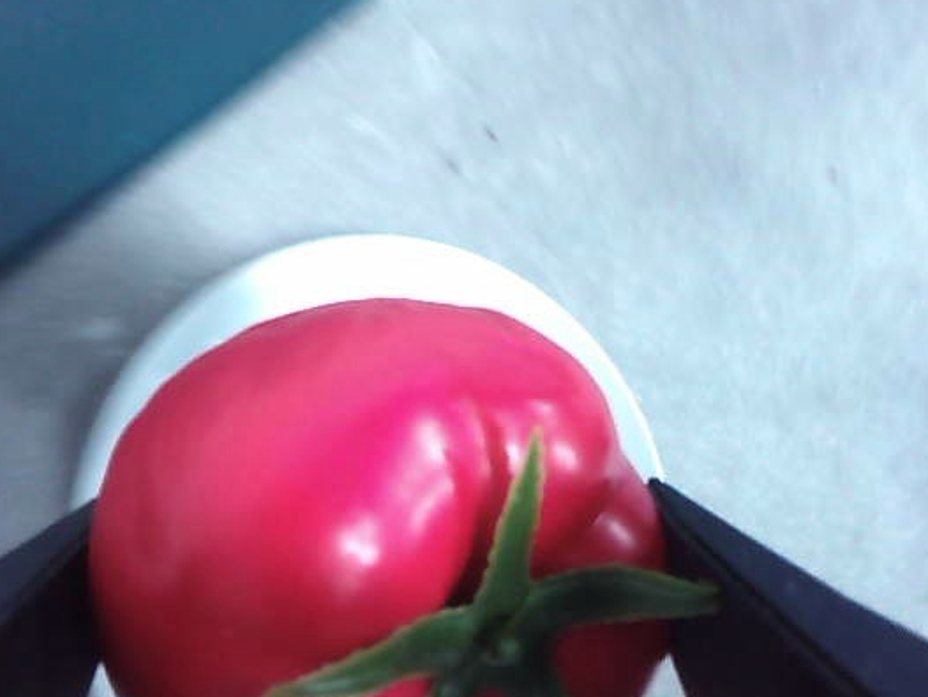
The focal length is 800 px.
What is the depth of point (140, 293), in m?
0.274
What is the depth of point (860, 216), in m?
0.366
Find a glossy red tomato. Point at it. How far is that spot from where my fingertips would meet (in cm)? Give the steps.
Where the fingertips would meet: pixel (393, 507), depth ≈ 12.3 cm
Glossy red tomato: pixel (306, 491), depth ≈ 8.9 cm
Forward = object depth - fingertip depth = 8.9 - 12.3 = -3.4 cm
Right of the fingertips ≈ -1.0 cm
Down from the fingertips ≈ -1.0 cm
Distance = √(forward² + right² + down²) = √((-3.4)² + (-1.0)² + (-1.0)²) = 3.7 cm
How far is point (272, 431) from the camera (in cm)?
9.2
